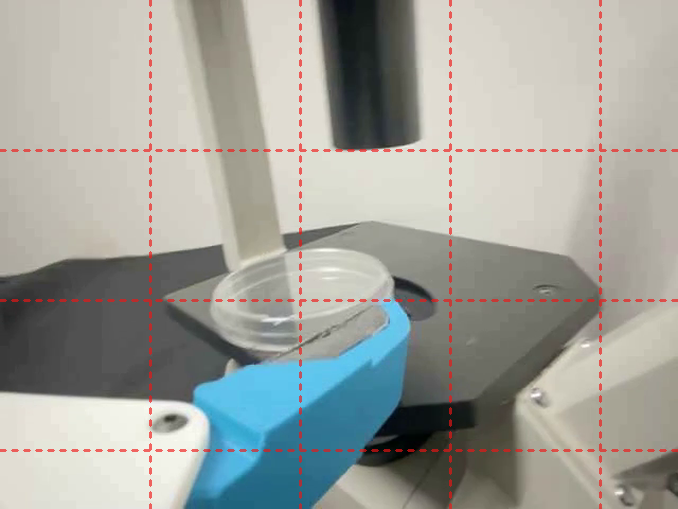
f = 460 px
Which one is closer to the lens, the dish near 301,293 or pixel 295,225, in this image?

the dish near 301,293

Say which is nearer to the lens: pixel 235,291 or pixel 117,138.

pixel 235,291

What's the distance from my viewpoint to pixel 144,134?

about 88.0 centimetres

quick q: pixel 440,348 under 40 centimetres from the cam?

yes

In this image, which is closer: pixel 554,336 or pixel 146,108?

pixel 554,336

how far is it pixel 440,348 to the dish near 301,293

about 8.5 centimetres

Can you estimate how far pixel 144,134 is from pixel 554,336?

about 87.0 centimetres

